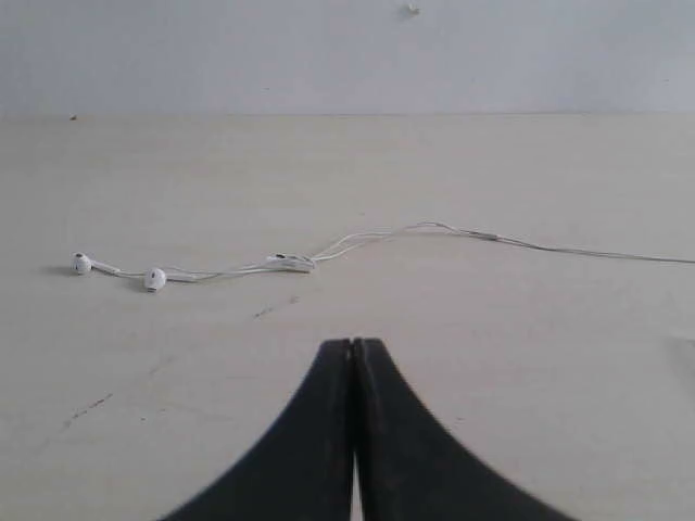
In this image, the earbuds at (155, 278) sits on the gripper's left.
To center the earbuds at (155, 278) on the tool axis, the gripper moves 0.14 metres left and 0.10 metres down.
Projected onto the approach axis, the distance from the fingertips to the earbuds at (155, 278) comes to 0.26 metres.
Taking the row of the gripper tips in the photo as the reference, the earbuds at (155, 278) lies above it.
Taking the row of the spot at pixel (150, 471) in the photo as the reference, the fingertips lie above it.
